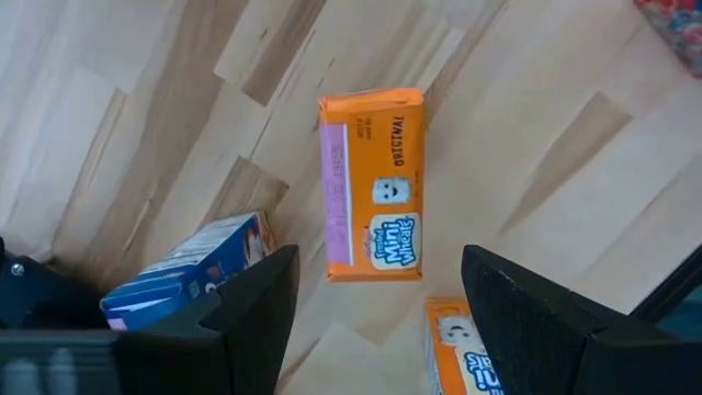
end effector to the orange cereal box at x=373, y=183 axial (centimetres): 2.8
